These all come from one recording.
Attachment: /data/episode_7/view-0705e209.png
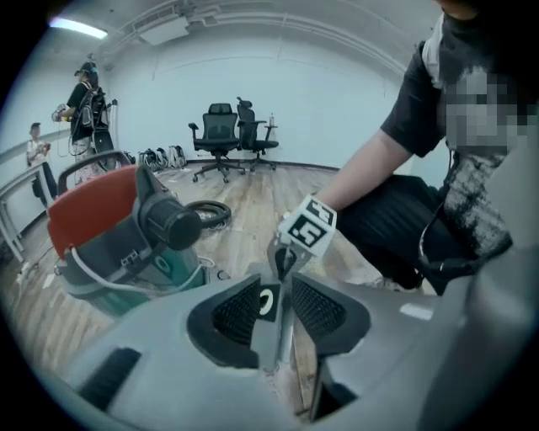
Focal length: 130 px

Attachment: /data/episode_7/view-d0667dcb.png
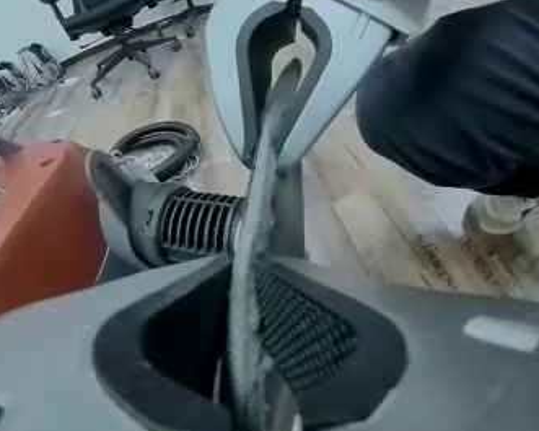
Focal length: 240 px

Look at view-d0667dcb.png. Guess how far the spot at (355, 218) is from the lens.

1.8 feet.

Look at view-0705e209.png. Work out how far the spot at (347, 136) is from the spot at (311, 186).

6.3 feet.

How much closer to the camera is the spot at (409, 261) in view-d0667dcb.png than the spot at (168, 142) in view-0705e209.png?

5.1 feet.

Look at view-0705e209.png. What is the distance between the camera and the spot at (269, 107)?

6.5 feet.

